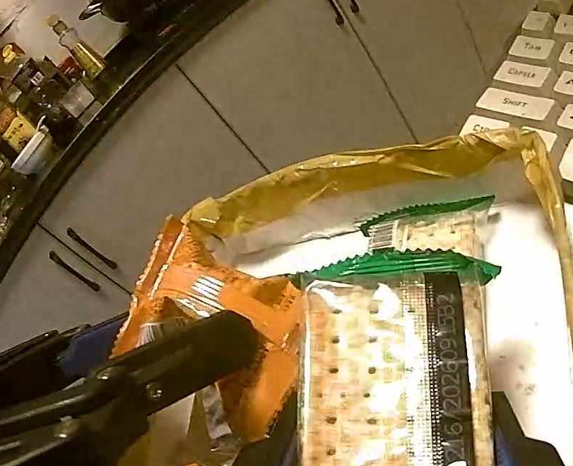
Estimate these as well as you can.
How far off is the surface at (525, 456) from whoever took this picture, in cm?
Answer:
Looks like 7.3 centimetres.
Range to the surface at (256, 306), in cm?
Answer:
The depth is 15.0 centimetres.
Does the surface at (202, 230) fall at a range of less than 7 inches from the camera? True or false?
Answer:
false
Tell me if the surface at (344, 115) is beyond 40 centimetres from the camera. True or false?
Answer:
true
